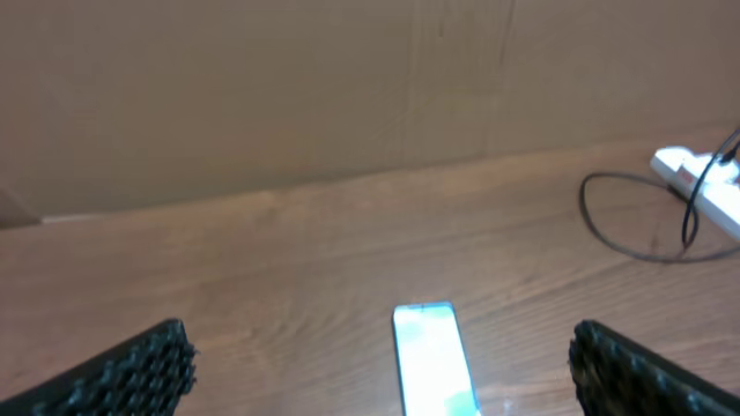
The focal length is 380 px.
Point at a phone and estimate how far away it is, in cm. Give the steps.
Location: (434, 364)
Edge pixels: (397, 365), (465, 357)
Size in pixels = sqrt((465 - 397)^2 + (365 - 357)^2) = 68 px
Physical size ≈ 7.7 cm
Depth = focal length * physical size / size in pixels = 380 * 7.7 / 68 = 43.0 cm
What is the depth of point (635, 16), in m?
0.545
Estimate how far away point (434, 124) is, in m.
0.619
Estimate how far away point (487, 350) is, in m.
0.431
